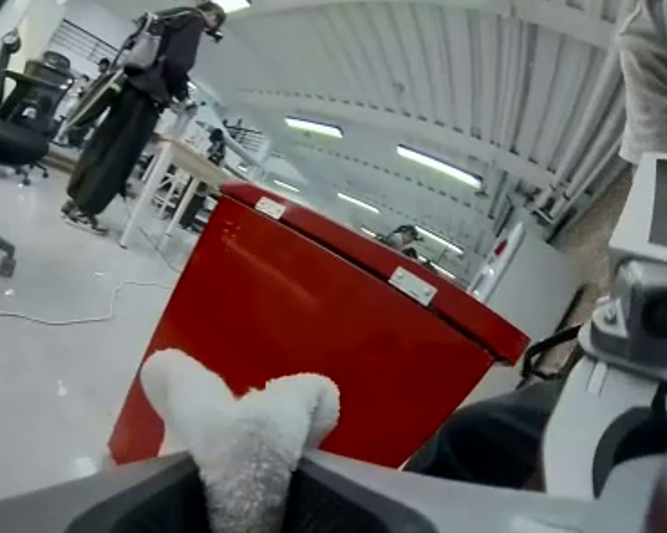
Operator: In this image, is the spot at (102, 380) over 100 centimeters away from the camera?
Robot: no
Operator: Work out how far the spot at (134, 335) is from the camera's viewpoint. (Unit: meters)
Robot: 0.703 meters
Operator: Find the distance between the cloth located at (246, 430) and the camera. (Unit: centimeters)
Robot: 7.1 centimeters
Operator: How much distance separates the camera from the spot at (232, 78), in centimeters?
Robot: 445.7 centimeters
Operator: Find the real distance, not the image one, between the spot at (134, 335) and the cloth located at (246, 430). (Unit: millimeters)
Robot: 891 millimeters
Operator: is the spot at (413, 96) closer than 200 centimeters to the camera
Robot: no
